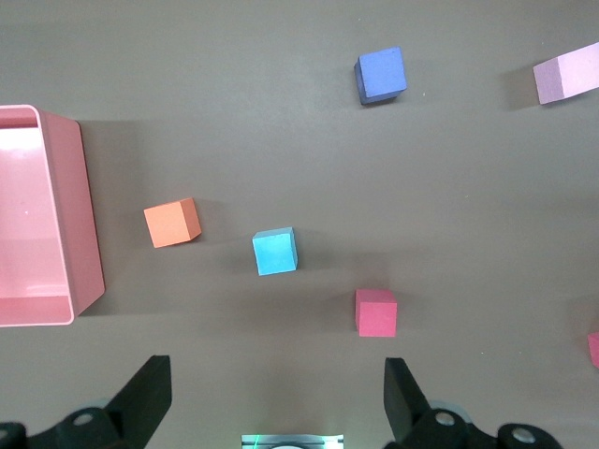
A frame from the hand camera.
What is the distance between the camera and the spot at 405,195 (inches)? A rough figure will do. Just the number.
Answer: 24
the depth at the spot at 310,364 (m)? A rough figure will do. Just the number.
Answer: 0.66
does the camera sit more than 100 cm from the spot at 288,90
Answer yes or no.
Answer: No
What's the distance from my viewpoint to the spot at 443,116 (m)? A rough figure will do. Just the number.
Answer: 0.57
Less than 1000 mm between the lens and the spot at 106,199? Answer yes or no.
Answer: Yes
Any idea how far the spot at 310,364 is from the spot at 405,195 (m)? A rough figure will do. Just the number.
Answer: 0.34
